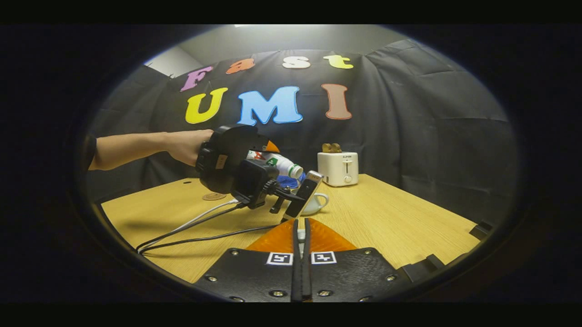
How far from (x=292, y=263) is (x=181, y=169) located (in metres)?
1.02

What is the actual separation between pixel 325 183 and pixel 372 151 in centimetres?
39.6

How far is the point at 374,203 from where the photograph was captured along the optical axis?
0.34 meters

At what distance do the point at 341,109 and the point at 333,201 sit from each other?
622 millimetres

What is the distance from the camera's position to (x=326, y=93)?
0.66 metres

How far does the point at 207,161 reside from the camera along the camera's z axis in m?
0.16

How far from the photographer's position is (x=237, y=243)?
205mm

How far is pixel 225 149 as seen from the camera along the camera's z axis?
0.556 ft

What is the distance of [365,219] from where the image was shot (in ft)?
0.87

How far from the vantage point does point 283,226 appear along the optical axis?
0.12 m

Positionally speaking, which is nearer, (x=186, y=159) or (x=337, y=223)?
(x=186, y=159)

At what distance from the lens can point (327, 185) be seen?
1.923 feet

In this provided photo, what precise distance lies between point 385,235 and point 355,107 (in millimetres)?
808

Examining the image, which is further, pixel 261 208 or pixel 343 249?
pixel 261 208

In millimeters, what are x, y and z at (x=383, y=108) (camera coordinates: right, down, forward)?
(576, -466, 596)

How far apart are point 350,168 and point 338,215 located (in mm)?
294

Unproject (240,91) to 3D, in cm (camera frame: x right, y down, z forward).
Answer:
(-31.1, -58.1, 64.0)

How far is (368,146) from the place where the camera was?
719mm

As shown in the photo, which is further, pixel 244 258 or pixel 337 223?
pixel 337 223

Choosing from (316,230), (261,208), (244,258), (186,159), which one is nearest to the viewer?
(244,258)

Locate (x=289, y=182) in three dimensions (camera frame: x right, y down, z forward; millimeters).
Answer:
(-9, 42, 608)

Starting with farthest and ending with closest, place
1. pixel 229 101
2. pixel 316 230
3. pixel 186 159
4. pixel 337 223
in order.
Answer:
1. pixel 229 101
2. pixel 337 223
3. pixel 186 159
4. pixel 316 230

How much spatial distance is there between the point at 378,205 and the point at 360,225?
5.09 inches
